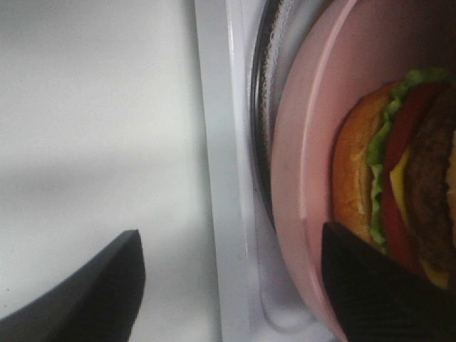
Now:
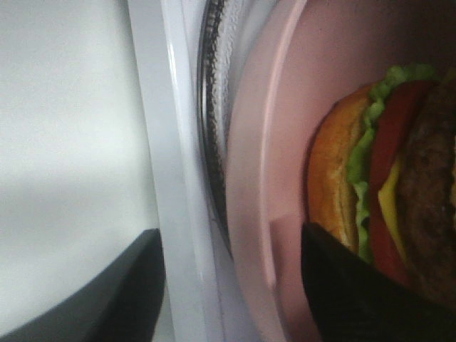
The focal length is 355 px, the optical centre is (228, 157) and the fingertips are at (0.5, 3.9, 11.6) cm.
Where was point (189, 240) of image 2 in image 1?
[238, 203]
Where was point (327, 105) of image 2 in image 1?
[354, 100]
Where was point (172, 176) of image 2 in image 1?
[226, 153]
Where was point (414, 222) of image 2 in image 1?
[416, 196]
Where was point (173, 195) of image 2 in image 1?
[225, 168]
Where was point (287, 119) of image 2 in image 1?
[320, 111]
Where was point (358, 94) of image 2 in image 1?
[381, 92]
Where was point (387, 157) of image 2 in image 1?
[400, 145]
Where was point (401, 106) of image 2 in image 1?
[414, 104]
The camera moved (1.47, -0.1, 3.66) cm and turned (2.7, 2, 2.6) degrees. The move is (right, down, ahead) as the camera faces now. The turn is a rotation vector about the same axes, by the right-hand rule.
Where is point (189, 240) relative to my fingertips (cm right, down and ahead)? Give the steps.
Same point in image 1: (238, 203)
Lens distortion: small
With the camera's turn undone = (238, 203) rotated by (-2.7, -2, -2.6) degrees = (228, 220)
Parallax in x = 228 - 189 = 39 px
Pixels from centre = 228 - 228 = 0 px
Depth = (focal length * move right - pixels from centre * move ahead) / parallax = (355 * 1.47 - 0 * 3.66) / 39 = (521.85 - 0) / 39 = 521.85 / 39 = 13.4 cm
Right of the camera = (x - centre x) * depth / focal length = (189 - 228) * 13.4 / 355 = -1.5 cm
Down from the camera = (y - centre y) * depth / focal length = (240 - 157) * 13.4 / 355 = 3.1 cm
From the fingertips = (right, down, depth) - fingertips = (-1.5, 3.1, 13.4) - (0.5, 3.9, 11.6) = (-2.0, -0.8, 1.8) cm
Between the fingers? no
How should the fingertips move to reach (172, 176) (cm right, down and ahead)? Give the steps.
Same point in image 1: (226, 153)
Lens distortion: small
With the camera's turn undone = (226, 153) rotated by (-2.7, -2, -2.6) degrees = (214, 170)
Parallax in x = 214 - 172 = 42 px
Pixels from centre = 214 - 228 = -14 px
Depth = (focal length * move right - pixels from centre * move ahead) / parallax = (355 * 1.47 - (-14) * 3.66) / 42 = (521.85 - (-51.24)) / 42 = 573.09 / 42 = 13.6 cm
Right of the camera = (x - centre x) * depth / focal length = (172 - 228) * 13.6 / 355 = -2.1 cm
Down from the camera = (y - centre y) * depth / focal length = (176 - 157) * 13.6 / 355 = 0.7 cm
From the fingertips = (right, down, depth) - fingertips = (-2.1, 0.7, 13.6) - (0.5, 3.9, 11.6) = (-2.6, -3.2, 2.0) cm
Between the fingers? no
